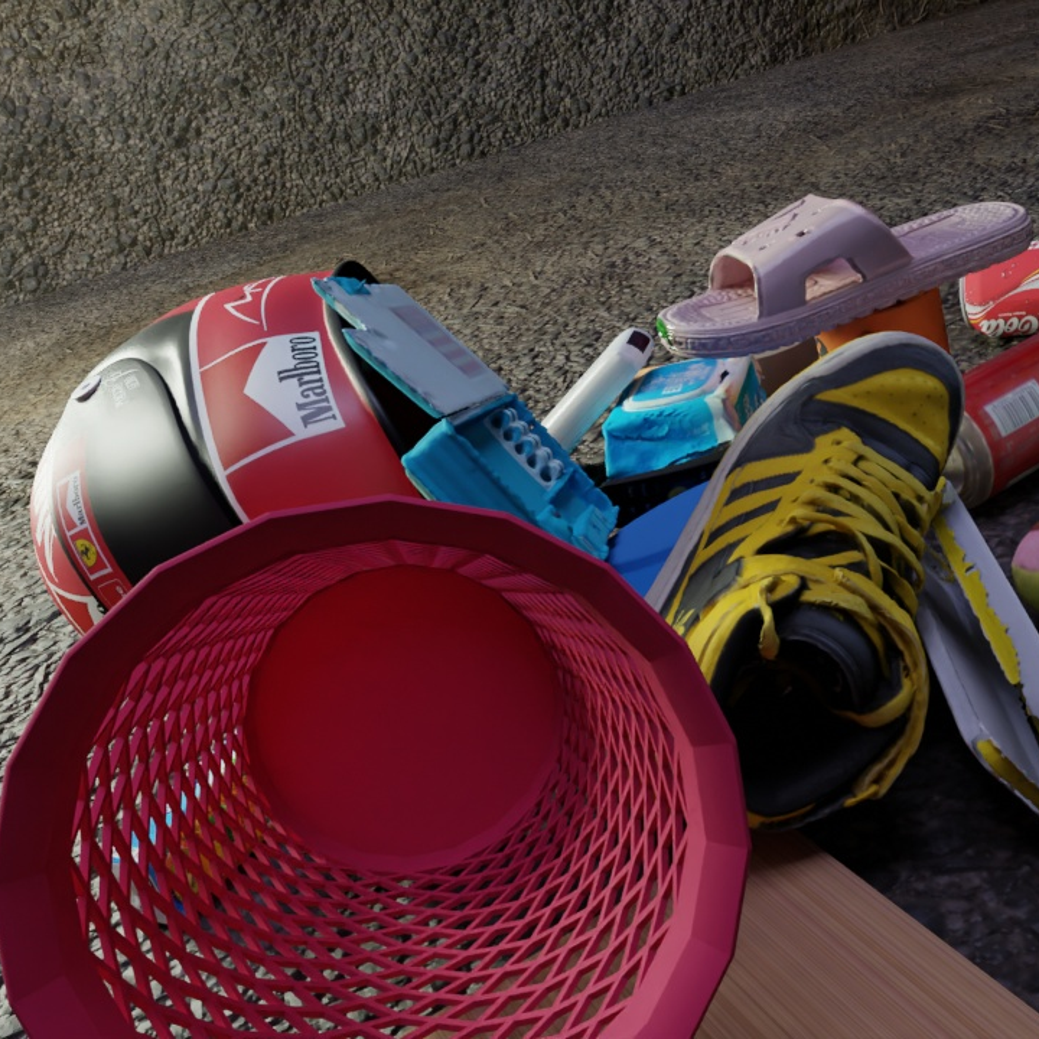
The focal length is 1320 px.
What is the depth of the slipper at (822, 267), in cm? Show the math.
Edge pixels: (664, 345), (1019, 205)
Real size across the line of sight ≈ 22.2 cm
Size in pixels = √((1019 - 664)² + (345 - 205)²) = 382 px
Depth = focal length × real size / size in pixels = 1320 × 22.2 / 382 = 76.7 cm
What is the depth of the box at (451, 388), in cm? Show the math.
Edge pixels: (343, 277), (599, 558)
Real size across the line of sight ≈ 18.3 cm
Size in pixels = √((599 - 343)² + (558 - 277)²) = 380 px
Depth = focal length × real size / size in pixels = 1320 × 18.3 / 380 = 63.6 cm
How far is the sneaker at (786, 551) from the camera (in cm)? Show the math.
Edge pixels: (840, 348), (786, 825)
Real size across the line of sight ≈ 18.6 cm
Size in pixels = √((840 - 786)² + (825 - 348)²) = 480 px
Depth = focal length × real size / size in pixels = 1320 × 18.6 / 480 = 51.2 cm
